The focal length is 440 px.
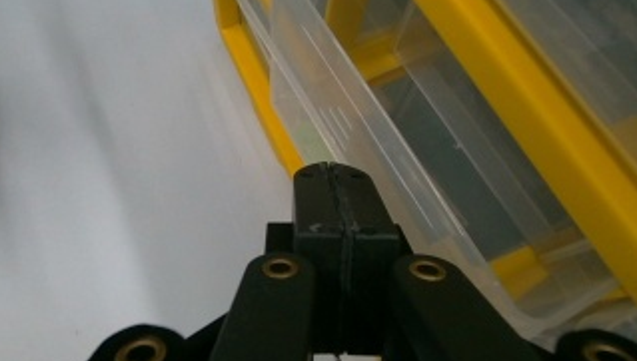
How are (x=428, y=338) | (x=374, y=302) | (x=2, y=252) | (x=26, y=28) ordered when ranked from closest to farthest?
(x=428, y=338) → (x=374, y=302) → (x=2, y=252) → (x=26, y=28)

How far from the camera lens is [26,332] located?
0.26 metres

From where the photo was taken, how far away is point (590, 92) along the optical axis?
91 millimetres

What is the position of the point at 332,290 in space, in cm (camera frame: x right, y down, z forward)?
(0.2, 2.1, 8.5)

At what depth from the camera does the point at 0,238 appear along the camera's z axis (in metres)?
0.27

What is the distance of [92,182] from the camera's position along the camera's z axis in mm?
294

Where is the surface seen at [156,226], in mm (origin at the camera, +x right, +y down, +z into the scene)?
(-110, 31, 289)

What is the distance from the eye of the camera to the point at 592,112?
9.0 cm

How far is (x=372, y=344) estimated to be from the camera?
0.09 meters

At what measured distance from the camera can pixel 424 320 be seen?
65mm

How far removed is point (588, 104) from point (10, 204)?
0.33 meters

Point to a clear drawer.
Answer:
[332,66]

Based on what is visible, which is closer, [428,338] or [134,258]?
[428,338]

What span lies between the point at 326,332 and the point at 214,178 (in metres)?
0.24

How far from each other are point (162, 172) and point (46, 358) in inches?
5.30

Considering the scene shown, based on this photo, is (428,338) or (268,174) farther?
(268,174)

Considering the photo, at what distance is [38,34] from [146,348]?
36.7cm

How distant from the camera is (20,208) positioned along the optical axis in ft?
0.92
